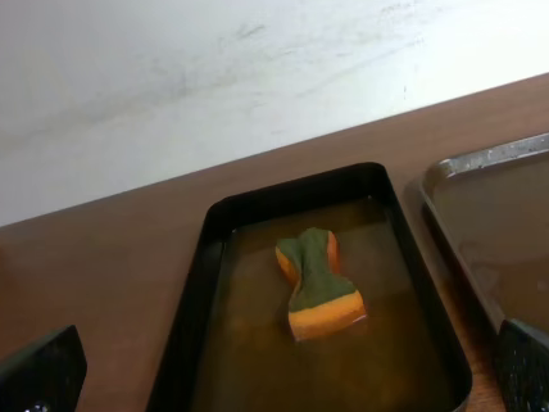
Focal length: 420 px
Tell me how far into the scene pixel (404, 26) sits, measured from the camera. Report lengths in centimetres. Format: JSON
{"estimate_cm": 54.1}
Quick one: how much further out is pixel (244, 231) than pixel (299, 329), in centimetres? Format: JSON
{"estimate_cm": 15.7}
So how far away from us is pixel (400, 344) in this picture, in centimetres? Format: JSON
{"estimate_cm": 28.0}
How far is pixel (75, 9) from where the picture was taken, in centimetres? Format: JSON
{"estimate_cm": 54.8}
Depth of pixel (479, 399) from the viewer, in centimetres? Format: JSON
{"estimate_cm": 23.6}
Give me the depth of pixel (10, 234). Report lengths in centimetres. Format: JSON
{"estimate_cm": 68.4}
